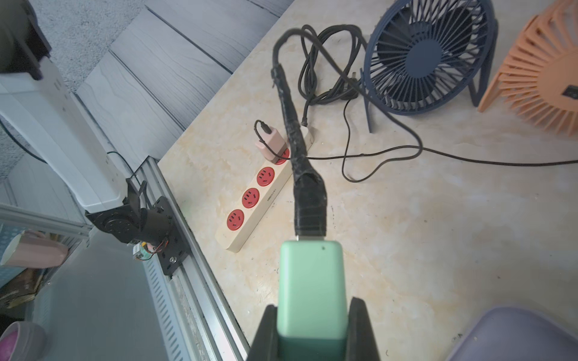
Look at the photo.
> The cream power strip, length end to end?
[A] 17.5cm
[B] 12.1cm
A
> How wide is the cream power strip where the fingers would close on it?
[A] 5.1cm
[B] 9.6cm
A
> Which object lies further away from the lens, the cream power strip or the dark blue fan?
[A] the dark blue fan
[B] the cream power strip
B
